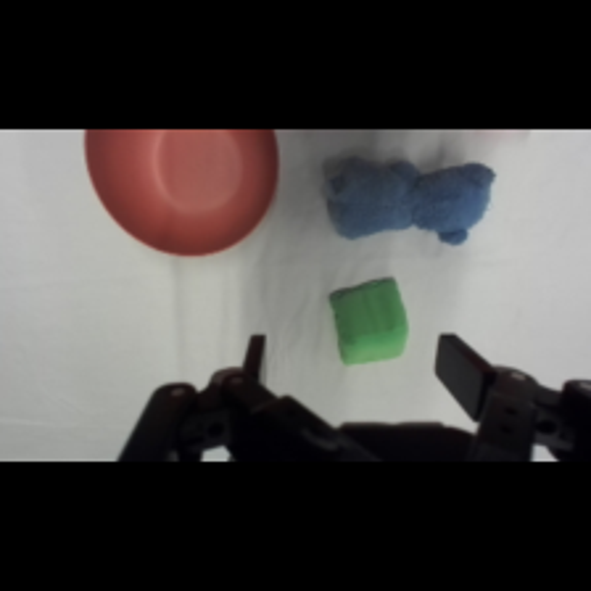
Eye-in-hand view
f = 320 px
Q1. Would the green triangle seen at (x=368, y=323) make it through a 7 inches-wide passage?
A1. Yes.

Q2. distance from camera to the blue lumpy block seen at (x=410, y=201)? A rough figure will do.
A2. 31 centimeters.

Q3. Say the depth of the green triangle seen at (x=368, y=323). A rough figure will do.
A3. 37 centimeters.

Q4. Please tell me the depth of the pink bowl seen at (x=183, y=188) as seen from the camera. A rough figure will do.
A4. 36 centimeters.

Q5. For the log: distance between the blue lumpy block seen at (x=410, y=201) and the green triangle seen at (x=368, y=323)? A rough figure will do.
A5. 14 centimeters.

